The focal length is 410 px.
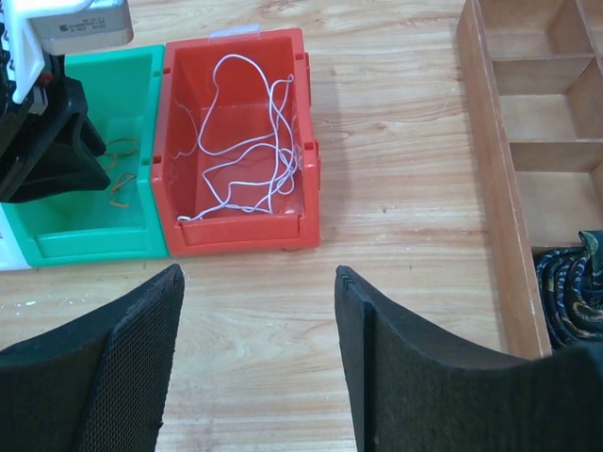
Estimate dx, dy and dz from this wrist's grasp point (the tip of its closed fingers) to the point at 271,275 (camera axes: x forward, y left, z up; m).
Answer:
(0.188, 0.010, -0.022)

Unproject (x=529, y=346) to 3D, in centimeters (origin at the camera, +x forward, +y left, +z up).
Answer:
(27.2, -14.8, -7.8)

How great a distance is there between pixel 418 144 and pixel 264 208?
0.506ft

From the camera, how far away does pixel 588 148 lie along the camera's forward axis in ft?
1.066

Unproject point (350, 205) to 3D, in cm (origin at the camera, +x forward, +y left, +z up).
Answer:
(35.8, -4.2, 1.8)

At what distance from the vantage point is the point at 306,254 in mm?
341

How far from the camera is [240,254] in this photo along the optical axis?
1.132 feet

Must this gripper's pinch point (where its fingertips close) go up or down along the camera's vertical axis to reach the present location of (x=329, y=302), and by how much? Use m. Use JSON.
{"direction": "down", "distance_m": 0.042}

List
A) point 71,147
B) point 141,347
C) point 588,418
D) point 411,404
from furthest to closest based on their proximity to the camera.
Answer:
1. point 71,147
2. point 141,347
3. point 411,404
4. point 588,418

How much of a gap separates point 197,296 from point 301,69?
0.665ft

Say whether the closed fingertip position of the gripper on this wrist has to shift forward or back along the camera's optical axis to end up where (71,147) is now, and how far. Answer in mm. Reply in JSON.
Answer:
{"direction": "forward", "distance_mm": 95}

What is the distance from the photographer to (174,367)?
1.017ft

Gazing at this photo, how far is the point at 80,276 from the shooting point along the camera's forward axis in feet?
1.135

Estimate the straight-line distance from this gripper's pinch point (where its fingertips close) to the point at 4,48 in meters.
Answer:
0.181

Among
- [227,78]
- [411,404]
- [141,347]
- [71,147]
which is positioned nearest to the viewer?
[411,404]

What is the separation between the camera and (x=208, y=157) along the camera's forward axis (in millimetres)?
381

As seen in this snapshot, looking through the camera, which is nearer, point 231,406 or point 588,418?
point 588,418

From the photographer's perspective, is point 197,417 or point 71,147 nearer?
point 71,147

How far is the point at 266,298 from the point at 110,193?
0.600 feet

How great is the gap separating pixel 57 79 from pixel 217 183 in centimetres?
17.4

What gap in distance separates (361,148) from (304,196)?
11.4cm

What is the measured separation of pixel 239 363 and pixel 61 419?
0.259 metres

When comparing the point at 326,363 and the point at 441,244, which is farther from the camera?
the point at 441,244

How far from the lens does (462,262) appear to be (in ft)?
1.087

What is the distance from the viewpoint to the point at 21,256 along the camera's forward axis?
315mm

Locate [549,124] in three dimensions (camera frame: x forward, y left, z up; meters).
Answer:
(0.372, -0.220, 0.090)

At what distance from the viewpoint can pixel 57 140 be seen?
0.234 metres
